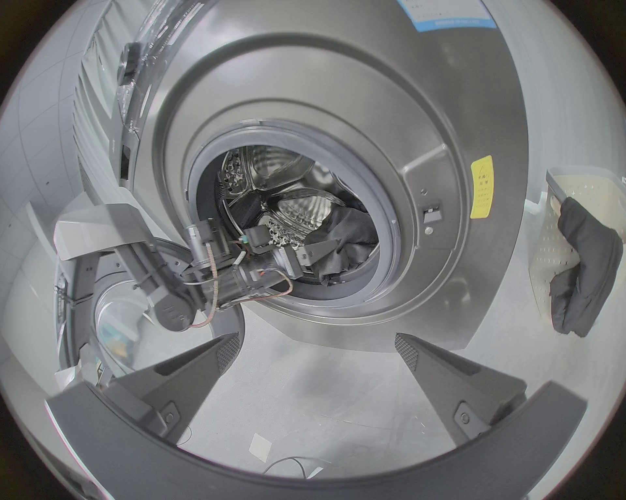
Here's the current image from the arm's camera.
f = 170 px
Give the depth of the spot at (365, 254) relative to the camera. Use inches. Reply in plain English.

Its depth is about 13.0in.

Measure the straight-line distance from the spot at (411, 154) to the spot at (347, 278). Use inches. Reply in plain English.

Around 10.1in.

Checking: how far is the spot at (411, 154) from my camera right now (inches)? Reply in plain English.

The spot at (411, 154) sits about 4.4in away.

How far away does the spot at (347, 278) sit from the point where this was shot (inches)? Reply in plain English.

Around 13.1in.

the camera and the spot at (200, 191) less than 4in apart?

no

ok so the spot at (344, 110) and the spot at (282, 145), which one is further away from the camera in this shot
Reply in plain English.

The farther one is the spot at (282, 145).

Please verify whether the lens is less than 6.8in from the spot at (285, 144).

yes

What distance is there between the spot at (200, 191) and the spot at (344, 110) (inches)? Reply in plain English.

That's roughly 8.5in.

